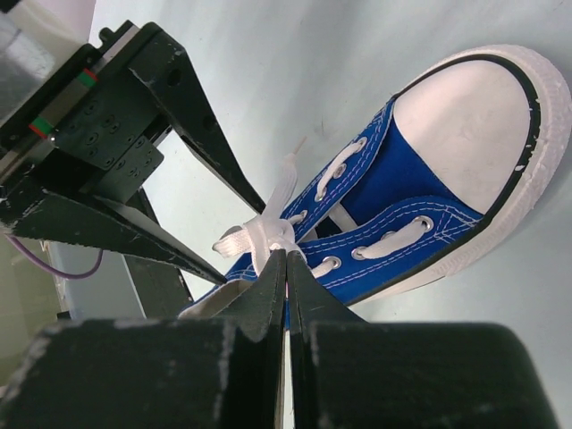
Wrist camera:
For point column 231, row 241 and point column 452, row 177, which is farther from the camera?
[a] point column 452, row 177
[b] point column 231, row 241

b

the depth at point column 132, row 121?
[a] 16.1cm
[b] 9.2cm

a

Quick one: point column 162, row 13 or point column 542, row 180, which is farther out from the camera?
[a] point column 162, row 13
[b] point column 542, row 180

a

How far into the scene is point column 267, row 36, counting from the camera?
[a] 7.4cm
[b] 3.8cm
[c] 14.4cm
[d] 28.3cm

d

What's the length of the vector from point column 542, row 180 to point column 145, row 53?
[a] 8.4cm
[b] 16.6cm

b

